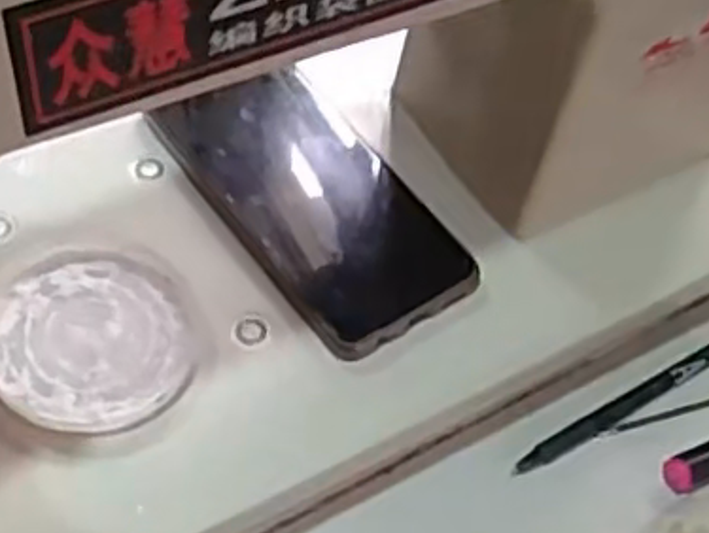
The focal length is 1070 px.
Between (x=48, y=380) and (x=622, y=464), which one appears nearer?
(x=48, y=380)

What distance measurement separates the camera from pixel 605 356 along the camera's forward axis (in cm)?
52.3

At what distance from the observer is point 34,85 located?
272 mm

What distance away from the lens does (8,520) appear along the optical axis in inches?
15.41

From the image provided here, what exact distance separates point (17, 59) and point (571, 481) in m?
0.326

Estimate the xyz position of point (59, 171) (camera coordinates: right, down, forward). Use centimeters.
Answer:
(-13.9, -4.5, 49.5)

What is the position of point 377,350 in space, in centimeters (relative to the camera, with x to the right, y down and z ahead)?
(0.9, 3.6, 45.4)

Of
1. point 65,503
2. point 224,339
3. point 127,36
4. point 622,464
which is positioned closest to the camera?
point 127,36

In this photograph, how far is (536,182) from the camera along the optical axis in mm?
473

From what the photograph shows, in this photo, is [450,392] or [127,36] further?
[450,392]

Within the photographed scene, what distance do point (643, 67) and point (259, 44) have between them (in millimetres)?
192

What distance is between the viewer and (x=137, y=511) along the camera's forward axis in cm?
40.1

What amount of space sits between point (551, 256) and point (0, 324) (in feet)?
0.808

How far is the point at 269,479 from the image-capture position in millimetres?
417

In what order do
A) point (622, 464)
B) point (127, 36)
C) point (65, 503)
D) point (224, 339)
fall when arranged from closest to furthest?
point (127, 36)
point (65, 503)
point (224, 339)
point (622, 464)

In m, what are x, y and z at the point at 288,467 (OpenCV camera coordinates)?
(-0.026, 0.080, 0.421)

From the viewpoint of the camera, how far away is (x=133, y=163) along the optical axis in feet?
1.638

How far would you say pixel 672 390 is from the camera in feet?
1.702

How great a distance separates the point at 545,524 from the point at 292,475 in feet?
0.415

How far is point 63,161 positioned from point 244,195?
90 mm

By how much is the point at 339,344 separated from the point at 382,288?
3.1 centimetres

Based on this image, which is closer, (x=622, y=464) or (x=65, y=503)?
(x=65, y=503)

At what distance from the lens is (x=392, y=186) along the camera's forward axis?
0.498m
